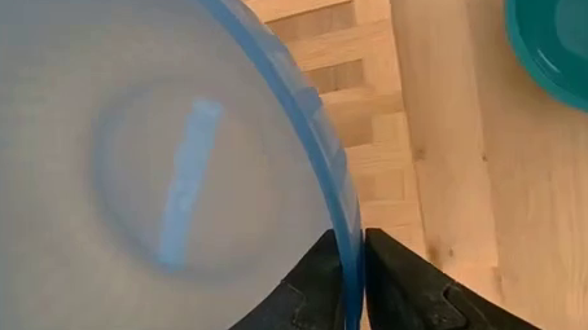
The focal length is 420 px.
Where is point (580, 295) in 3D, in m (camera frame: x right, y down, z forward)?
(0.229, 0.104, 0.314)

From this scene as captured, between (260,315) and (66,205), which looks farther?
(66,205)

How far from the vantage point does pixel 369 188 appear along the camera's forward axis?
7.73 inches

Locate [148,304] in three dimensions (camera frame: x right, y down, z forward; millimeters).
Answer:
(-56, 54, 165)

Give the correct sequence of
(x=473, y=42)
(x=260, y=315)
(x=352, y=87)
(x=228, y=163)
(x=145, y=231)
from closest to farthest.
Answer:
(x=260, y=315) → (x=228, y=163) → (x=145, y=231) → (x=352, y=87) → (x=473, y=42)

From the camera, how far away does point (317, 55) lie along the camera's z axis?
19.9cm

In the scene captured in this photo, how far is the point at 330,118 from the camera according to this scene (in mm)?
198

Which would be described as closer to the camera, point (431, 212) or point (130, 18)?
point (130, 18)

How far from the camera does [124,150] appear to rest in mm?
159

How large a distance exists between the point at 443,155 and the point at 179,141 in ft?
0.826

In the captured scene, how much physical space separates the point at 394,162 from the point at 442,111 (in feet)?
0.559

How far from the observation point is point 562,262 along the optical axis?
31.7 centimetres

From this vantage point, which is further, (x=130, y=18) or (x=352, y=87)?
(x=352, y=87)

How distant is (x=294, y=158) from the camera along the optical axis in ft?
0.418

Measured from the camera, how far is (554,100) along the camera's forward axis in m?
0.310

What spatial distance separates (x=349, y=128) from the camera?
196 millimetres

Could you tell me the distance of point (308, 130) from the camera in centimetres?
8.3

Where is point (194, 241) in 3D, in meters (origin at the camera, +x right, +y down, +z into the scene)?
(-0.037, 0.029, 0.161)

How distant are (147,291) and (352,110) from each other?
0.117 meters

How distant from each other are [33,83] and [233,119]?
2.76 inches

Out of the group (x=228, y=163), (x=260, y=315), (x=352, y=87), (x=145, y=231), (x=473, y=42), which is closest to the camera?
(x=260, y=315)

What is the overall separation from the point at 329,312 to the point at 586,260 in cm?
33.9

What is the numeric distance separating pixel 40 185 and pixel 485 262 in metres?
0.317
